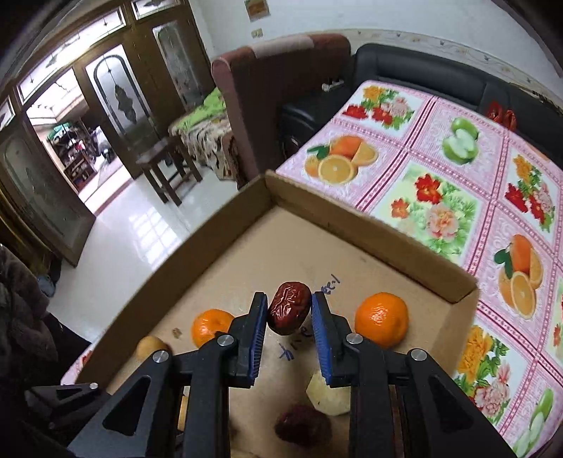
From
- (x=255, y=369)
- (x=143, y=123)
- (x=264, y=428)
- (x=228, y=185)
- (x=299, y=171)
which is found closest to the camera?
(x=255, y=369)

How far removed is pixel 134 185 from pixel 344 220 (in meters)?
2.85

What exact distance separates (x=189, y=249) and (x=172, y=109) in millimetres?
2990

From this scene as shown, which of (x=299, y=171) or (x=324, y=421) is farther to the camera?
(x=299, y=171)

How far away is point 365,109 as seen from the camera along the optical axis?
0.26m

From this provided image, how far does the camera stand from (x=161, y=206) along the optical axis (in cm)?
173.6

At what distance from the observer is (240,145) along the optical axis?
4.116ft

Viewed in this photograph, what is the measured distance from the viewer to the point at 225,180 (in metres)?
1.69

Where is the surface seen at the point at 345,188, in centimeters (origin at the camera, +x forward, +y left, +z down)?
(21.7, -6.6, -4.3)

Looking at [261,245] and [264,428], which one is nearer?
[264,428]

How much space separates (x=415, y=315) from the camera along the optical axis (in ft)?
0.42

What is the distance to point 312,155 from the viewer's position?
25.7cm

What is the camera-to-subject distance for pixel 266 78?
935mm

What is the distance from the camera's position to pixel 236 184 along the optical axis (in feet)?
5.33

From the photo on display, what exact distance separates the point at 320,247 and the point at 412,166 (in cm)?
14.6

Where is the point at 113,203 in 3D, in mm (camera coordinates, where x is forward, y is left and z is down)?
(2136, 2111, -359)

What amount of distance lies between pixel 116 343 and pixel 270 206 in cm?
20.4

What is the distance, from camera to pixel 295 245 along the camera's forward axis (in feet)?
0.61

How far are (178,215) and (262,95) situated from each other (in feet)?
3.58

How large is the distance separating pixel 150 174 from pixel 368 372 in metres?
1.90

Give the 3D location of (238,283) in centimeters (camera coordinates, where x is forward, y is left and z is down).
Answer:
(17.5, 3.6, 4.5)

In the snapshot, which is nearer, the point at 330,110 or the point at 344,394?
the point at 344,394

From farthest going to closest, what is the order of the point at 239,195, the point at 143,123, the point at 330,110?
the point at 143,123 → the point at 330,110 → the point at 239,195
